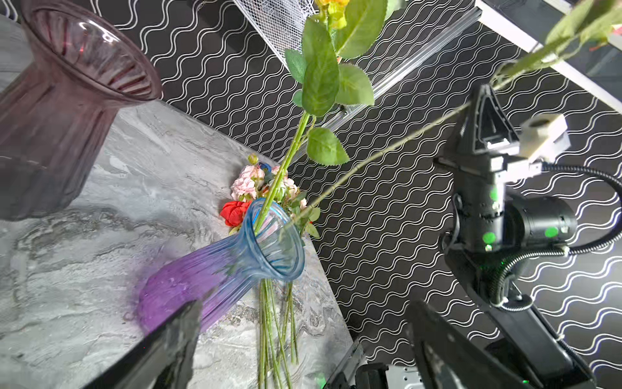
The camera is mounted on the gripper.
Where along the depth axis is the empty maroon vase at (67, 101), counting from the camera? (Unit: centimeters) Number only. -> 19.0
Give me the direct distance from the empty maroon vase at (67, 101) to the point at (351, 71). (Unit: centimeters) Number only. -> 25.3
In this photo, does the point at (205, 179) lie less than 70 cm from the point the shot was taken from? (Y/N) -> Y
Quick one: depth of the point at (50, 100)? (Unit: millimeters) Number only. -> 186
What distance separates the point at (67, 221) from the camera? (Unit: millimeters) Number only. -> 275
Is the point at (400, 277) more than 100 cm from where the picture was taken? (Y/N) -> N
